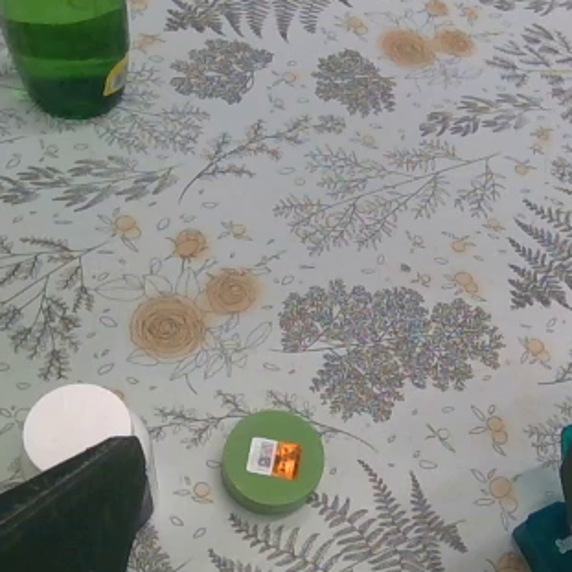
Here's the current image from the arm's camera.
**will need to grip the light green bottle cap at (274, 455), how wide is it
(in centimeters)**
About 4.8 cm

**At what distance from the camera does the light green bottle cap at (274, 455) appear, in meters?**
About 0.349 m

